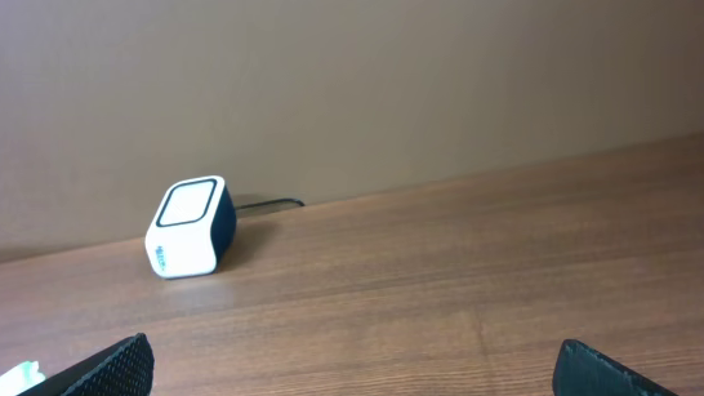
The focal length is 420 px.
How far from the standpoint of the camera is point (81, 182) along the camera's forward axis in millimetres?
649

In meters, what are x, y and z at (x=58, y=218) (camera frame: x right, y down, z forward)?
(-0.480, 0.034, 0.680)

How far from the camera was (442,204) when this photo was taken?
0.562 m

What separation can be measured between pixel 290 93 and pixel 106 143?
0.953 ft

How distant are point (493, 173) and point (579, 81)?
165 millimetres

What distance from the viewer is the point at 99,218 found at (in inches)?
26.66

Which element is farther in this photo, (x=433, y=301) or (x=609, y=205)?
(x=609, y=205)

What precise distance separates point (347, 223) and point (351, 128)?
0.138 metres

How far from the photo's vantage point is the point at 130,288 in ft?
1.747

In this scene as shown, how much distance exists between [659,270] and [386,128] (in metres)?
0.362

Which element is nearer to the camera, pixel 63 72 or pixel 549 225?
pixel 549 225

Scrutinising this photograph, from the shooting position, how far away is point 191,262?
0.517 m

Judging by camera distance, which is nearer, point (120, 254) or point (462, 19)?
point (462, 19)

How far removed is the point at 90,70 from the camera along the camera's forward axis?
57.4 cm

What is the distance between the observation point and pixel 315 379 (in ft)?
1.087

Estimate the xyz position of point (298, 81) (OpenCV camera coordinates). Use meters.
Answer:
(-0.073, -0.158, 0.573)

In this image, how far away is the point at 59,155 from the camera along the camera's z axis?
63.1cm

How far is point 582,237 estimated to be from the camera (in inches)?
16.82

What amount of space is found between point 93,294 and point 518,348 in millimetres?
516

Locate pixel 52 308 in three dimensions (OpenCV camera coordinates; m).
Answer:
(-0.383, 0.142, 0.528)

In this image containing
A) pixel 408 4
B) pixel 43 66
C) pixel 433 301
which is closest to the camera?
pixel 433 301

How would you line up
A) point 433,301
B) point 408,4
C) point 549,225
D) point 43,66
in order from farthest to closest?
point 43,66 > point 408,4 > point 549,225 > point 433,301

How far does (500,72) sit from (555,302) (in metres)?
0.331
